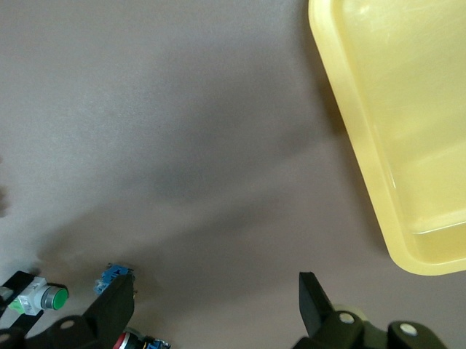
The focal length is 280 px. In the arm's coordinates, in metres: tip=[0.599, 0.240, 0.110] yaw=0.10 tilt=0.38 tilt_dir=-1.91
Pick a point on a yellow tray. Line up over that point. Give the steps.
Yellow tray: at (394, 54)
Going straight down, the gripper lands at: (241, 186)
Gap right in the image ≈ 0.109 m
Gap up in the image ≈ 0.115 m
Image right, in the arm's axes = (cos(yaw), sin(yaw)) = (cos(0.10), sin(0.10)) = (0.995, 0.100)
Image up, in the arm's axes = (-sin(yaw), cos(yaw)) = (-0.100, 0.995)
Move = gap right × image right + gap up × image up = 0.109 × (0.995, 0.100) + 0.115 × (-0.100, 0.995) = (0.097, 0.125) m
New position = tip + move = (0.599, 0.240) + (0.097, 0.125) = (0.696, 0.365) m
Length of the move = √(0.097² + 0.125²) = 0.158 m
Lined up before moving (within 0.02 m)? 0.158 ≥ 0.02, so no
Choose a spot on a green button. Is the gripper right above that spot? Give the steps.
Green button: at (60, 297)
Going straight down, the gripper lands at: (241, 186)
Gap right in the image ≈ -0.236 m
Gap up in the image ≈ -0.175 m
Image right, in the arm's axes = (cos(yaw), sin(yaw)) = (cos(0.10), sin(0.10)) = (0.995, 0.100)
Image up, in the arm's axes = (-sin(yaw), cos(yaw)) = (-0.100, 0.995)
Move = gap right × image right + gap up × image up = -0.236 × (0.995, 0.100) + (-0.175) × (-0.100, 0.995) = (-0.217, -0.198) m
New position = tip + move = (0.599, 0.240) + (-0.217, -0.198) = (0.382, 0.042) m
Length of the move = √((-0.217)² + (-0.198)²) = 0.294 m
Lined up (within 0.02 m)? 0.294 ≥ 0.02, so no
